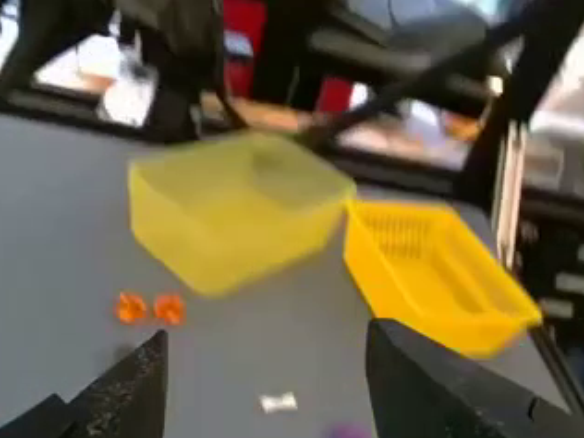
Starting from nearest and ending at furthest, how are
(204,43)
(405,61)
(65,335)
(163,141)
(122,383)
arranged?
(122,383) → (65,335) → (204,43) → (163,141) → (405,61)

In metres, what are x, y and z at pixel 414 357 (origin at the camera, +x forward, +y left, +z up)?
(0.091, -0.018, -0.020)

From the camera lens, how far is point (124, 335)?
42.2 cm

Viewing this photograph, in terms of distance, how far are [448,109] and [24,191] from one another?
0.665 metres

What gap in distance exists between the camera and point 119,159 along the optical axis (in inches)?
24.33

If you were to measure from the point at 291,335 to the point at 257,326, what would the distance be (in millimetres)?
27

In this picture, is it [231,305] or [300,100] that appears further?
[300,100]

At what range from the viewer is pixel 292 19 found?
963 millimetres

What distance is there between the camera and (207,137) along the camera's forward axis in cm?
71.2

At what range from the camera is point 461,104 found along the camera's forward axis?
3.150 feet

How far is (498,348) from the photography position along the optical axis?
51.3 centimetres

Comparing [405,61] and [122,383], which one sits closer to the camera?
[122,383]

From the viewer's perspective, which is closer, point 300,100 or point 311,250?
point 311,250

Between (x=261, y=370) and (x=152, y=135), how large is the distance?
1.099 feet

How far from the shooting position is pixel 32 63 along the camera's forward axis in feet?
1.053

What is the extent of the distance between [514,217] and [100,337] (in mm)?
457

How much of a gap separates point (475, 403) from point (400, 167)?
27.67 inches

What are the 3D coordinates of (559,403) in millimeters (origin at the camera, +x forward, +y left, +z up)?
(507, -210, -148)

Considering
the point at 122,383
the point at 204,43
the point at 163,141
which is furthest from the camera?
the point at 163,141

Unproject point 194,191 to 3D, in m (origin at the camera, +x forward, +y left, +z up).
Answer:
(0.570, 0.095, 0.027)

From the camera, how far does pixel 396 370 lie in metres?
0.095

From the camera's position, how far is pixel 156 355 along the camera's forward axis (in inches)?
3.38

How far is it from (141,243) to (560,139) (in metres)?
1.080
